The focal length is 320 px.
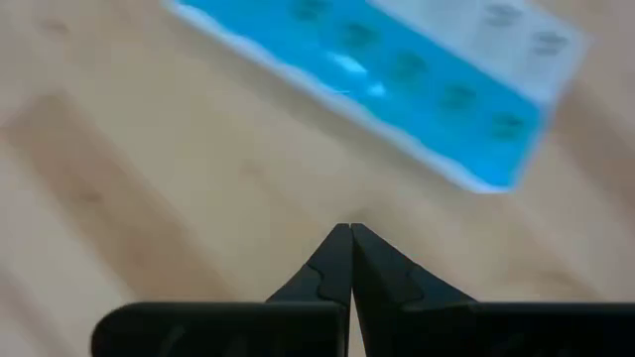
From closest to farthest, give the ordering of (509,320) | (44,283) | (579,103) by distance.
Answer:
(509,320), (44,283), (579,103)

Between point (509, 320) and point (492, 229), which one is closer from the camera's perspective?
point (509, 320)

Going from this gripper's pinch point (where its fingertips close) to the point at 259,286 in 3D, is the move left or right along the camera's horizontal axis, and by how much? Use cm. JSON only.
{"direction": "left", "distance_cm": 4.1}

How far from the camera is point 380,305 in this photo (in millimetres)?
70

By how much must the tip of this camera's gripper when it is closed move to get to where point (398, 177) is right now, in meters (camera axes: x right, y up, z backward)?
(0.033, 0.020, -0.068)

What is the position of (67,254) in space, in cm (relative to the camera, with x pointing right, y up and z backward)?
(-12.4, -3.7, -15.8)

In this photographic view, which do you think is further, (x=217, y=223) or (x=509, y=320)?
(x=217, y=223)

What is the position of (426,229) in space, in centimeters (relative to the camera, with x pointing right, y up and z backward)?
(5.9, -2.7, -17.6)

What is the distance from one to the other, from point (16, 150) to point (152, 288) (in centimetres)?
9.8

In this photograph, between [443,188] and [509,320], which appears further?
[443,188]

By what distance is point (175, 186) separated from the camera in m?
0.17

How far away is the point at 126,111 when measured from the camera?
0.17 meters

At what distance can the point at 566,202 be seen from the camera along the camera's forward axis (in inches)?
7.25

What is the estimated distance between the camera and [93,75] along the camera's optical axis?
0.552ft

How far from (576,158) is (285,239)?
0.577 ft

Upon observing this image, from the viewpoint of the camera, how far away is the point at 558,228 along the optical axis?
0.18 metres

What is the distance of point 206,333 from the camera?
0.04 meters

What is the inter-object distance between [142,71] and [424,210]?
16.9cm

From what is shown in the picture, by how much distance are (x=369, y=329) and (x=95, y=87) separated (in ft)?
0.59

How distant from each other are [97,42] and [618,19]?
308mm

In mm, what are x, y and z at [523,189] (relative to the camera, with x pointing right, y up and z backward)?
(117, -6, -183)

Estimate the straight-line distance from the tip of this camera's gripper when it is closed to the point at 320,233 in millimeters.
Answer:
63

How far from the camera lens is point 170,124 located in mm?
169

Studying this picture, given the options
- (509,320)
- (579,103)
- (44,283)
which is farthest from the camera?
(579,103)

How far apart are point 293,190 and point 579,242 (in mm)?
166

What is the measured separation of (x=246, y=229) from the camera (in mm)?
167

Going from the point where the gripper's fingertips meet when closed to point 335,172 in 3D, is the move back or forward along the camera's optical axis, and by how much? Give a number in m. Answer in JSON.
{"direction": "forward", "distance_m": 0.065}
